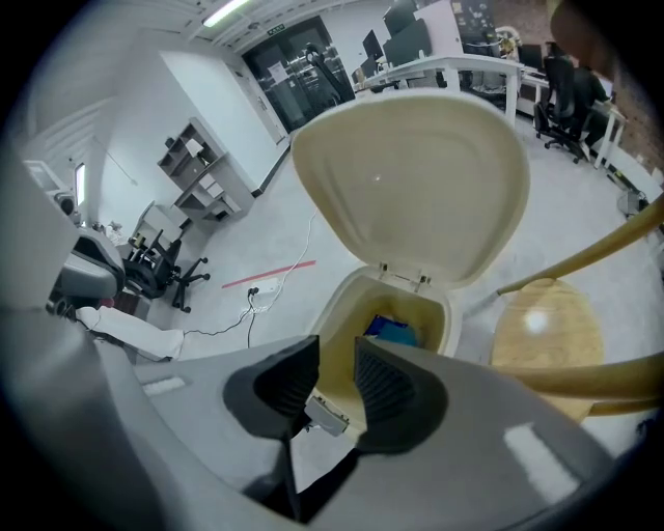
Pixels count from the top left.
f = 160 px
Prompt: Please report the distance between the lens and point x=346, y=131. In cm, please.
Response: 7.5 cm

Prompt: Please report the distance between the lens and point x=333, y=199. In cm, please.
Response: 15.1 cm

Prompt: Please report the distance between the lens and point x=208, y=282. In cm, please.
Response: 128.2 cm

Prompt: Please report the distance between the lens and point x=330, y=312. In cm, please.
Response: 27.2 cm

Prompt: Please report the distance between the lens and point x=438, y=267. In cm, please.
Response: 17.0 cm

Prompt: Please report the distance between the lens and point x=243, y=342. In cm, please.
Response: 77.6 cm

